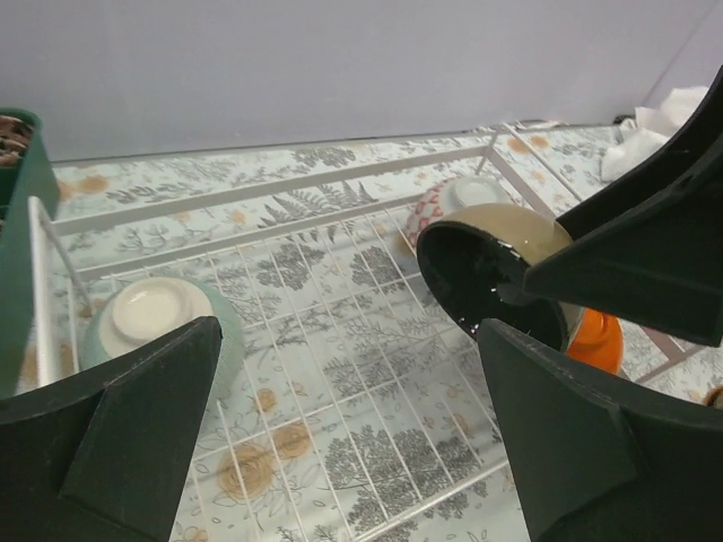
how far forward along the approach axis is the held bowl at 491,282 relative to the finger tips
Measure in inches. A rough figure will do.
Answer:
4 in.
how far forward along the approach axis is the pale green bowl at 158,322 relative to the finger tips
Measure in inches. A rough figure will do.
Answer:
3 in.
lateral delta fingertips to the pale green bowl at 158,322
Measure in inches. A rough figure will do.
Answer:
Left 5 in.
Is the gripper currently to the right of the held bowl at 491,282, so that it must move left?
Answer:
No.
